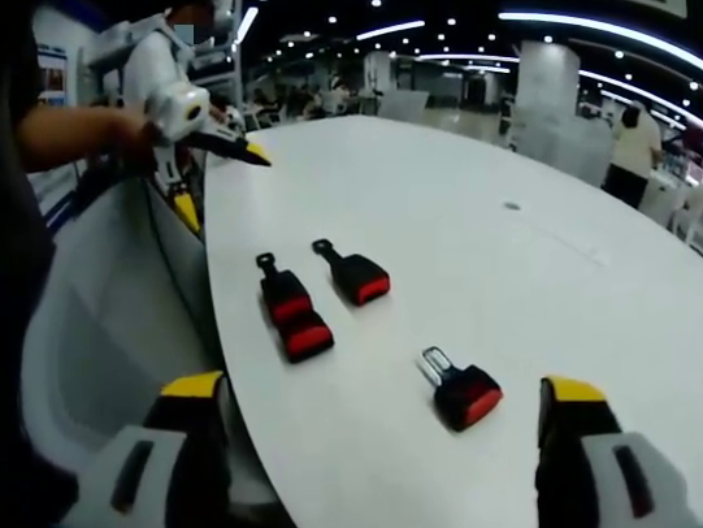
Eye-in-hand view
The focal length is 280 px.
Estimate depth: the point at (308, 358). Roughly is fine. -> 27 cm
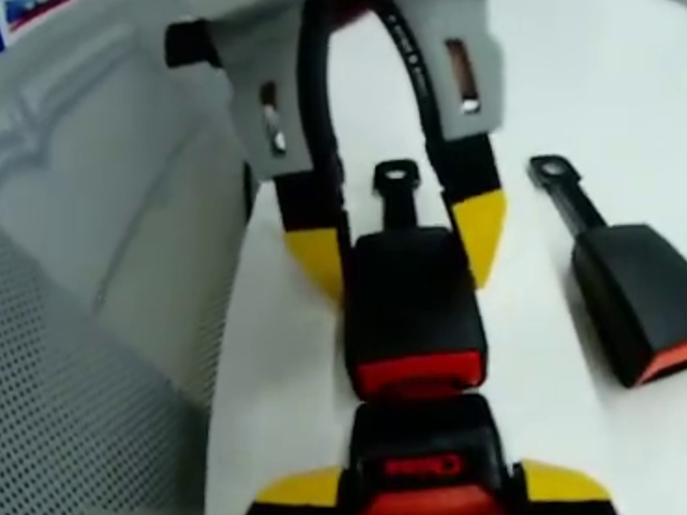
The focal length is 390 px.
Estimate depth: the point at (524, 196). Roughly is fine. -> 20 cm
